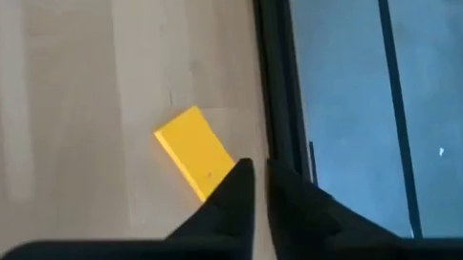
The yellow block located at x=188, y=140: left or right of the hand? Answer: Left, that's it.
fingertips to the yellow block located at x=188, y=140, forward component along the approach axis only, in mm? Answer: About 77 millimetres.
